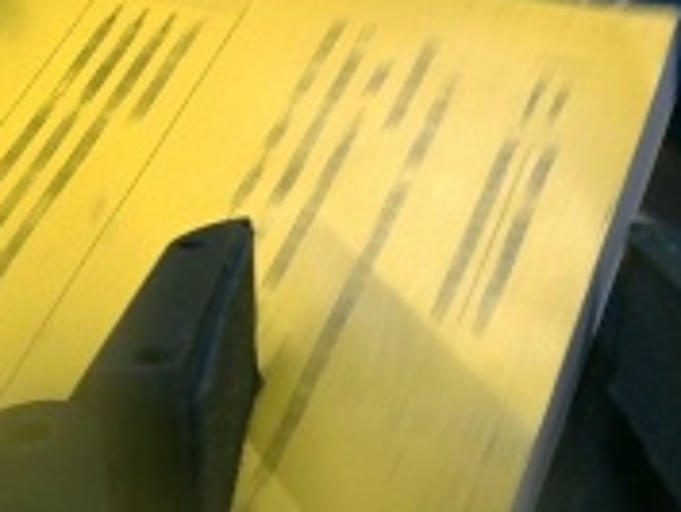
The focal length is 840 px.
Q: Work out which of the spot at pixel (359, 332) and the spot at pixel (194, 363) is closer to the camera.
A: the spot at pixel (194, 363)
Q: please estimate depth for the spot at pixel (125, 1)
I need it in centimeters. Roughly is fine.
A: 15 centimeters
Q: does the spot at pixel (9, 205) sit further than 10 centimeters away from the lens
A: yes
